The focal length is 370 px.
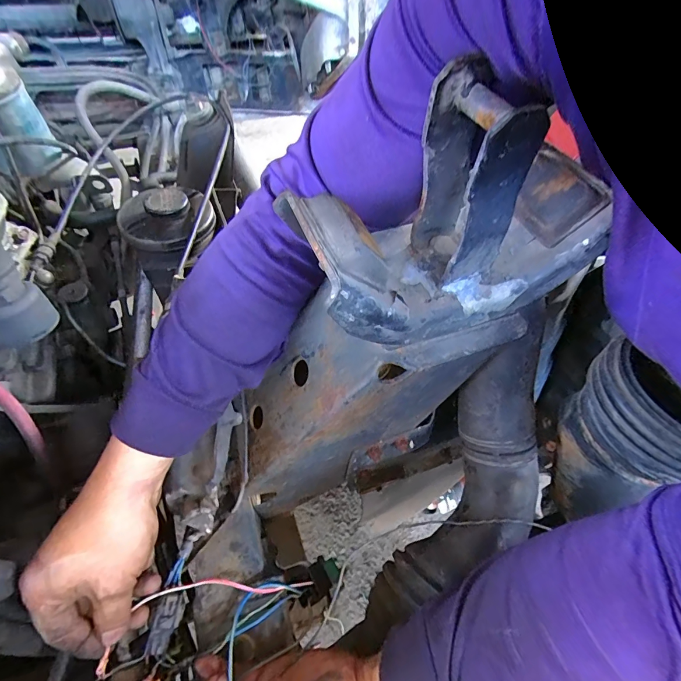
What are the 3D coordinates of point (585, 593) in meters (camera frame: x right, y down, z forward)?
(0.167, 0.173, 0.249)

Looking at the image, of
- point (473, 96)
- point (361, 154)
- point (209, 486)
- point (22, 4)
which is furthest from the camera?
point (22, 4)

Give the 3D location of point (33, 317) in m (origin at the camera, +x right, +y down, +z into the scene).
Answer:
(-0.246, -0.018, 0.293)

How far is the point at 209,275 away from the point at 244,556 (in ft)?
0.913

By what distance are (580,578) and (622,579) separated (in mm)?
25

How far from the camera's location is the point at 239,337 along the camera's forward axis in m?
0.293

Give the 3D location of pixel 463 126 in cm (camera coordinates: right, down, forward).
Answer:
(7.5, -13.0, 22.2)

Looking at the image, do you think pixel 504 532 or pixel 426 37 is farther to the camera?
pixel 504 532

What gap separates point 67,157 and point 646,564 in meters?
0.787

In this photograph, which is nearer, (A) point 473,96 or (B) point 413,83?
(A) point 473,96

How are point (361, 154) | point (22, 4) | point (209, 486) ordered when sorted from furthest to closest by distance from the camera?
1. point (22, 4)
2. point (209, 486)
3. point (361, 154)

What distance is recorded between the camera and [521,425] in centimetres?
36.4

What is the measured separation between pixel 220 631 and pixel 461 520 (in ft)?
0.832

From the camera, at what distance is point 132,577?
0.873ft

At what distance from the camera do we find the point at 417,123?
22.4cm

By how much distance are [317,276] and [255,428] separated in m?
0.169

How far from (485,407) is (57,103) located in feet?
3.872

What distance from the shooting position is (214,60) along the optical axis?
3.855ft

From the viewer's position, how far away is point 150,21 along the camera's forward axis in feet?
3.558

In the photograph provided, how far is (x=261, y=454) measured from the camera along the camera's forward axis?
357 mm

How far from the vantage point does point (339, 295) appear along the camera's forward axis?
186mm

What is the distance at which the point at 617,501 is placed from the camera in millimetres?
364

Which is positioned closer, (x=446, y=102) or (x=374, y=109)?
(x=446, y=102)
